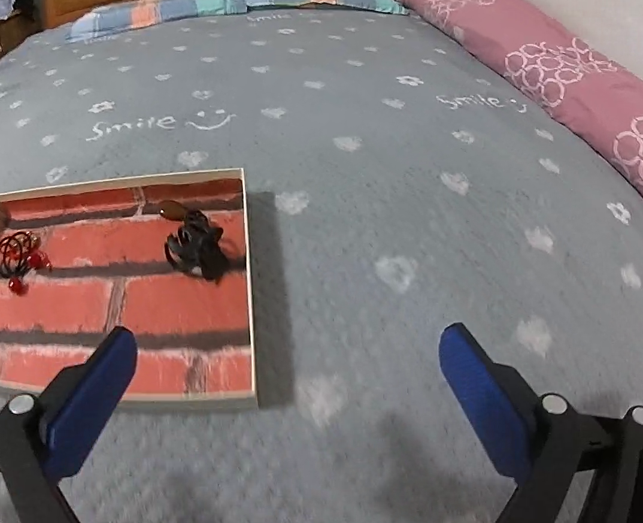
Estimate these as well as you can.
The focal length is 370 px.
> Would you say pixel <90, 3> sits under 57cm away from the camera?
Nope.
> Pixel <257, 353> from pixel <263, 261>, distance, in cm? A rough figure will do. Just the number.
9
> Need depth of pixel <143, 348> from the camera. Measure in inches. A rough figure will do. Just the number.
10
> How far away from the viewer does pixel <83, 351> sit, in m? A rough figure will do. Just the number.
0.25
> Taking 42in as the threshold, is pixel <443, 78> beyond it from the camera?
Nope.
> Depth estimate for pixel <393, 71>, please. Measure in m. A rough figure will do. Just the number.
0.68
